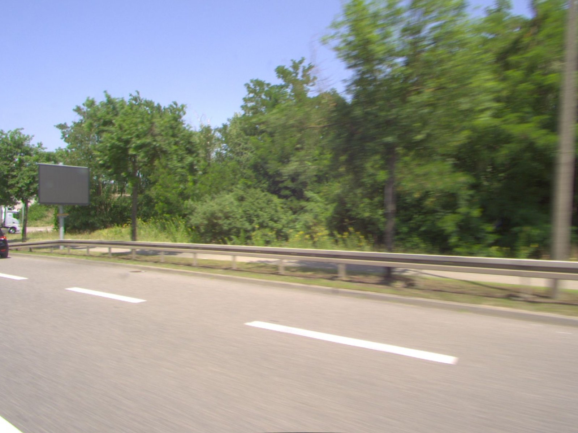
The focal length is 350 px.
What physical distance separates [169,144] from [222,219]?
498 cm

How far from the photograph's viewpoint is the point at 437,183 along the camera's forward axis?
11.5m

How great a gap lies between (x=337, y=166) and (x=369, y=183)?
513 cm

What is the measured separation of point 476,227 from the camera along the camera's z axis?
11.9 m

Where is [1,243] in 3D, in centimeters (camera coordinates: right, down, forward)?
(-1392, 125, 1771)

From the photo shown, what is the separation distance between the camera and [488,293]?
705 cm

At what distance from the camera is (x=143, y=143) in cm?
1438

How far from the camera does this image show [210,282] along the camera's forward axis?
9.89 meters

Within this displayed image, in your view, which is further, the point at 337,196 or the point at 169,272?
the point at 337,196

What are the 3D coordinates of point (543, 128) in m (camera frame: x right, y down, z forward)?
(7.75, -2.56, 10.56)

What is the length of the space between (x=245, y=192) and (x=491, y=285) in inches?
600

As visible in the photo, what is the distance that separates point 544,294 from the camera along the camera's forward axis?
6.83 m

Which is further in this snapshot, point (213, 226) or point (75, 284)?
point (213, 226)

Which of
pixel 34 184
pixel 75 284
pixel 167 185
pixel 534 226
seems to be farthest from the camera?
pixel 167 185

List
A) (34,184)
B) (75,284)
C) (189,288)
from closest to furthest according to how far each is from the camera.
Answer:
(189,288) → (75,284) → (34,184)

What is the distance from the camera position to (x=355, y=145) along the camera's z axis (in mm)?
9267

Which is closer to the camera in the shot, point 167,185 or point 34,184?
point 34,184

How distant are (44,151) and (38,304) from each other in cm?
2009

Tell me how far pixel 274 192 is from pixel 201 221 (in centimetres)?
450

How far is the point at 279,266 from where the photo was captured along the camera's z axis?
39.0ft

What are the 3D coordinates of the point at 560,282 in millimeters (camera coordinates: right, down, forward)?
(4881, 1143, 6173)

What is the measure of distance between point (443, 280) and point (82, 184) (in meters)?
20.6

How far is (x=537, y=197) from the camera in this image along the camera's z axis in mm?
11871
